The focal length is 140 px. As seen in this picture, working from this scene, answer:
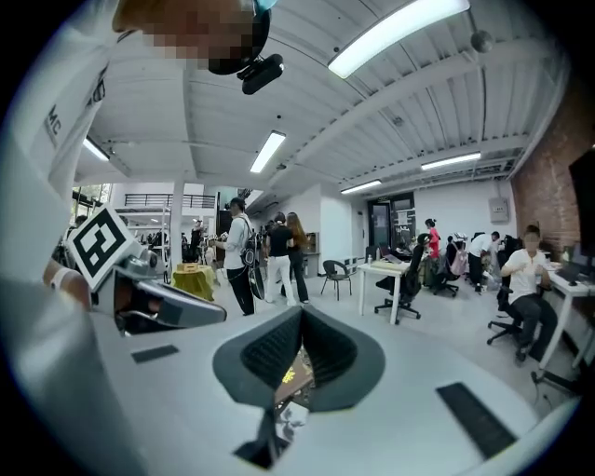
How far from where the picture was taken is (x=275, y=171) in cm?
334.4

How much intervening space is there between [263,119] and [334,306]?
307.8cm

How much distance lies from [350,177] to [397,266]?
3089 mm

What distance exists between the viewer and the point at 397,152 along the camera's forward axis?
7.247ft

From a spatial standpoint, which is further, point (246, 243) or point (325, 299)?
point (325, 299)

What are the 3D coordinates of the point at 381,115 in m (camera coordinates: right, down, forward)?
(1.181, -1.746, 1.416)

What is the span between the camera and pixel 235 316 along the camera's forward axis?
185.1 centimetres

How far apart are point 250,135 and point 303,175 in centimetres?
185.8

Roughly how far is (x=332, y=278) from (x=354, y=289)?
2.452ft

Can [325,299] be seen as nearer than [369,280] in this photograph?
Yes

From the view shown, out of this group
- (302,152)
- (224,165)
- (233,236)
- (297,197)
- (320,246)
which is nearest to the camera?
(233,236)

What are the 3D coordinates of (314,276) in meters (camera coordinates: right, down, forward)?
(0.475, 1.091, 3.899)

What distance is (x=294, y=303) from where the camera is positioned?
227.2 cm

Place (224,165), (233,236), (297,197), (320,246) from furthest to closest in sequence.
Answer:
(297,197)
(320,246)
(224,165)
(233,236)

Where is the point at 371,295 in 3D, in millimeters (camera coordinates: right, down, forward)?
(1392, 1094, 2337)

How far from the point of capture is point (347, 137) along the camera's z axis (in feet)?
6.59

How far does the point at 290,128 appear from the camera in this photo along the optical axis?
1.84m

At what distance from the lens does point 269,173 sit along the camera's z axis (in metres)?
3.43

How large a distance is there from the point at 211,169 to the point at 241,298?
3104 millimetres

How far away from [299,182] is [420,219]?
389.8cm

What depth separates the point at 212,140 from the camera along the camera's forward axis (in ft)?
6.33

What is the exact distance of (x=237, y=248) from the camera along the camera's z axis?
1.52 meters

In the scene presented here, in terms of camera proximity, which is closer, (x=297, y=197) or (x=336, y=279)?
(x=336, y=279)
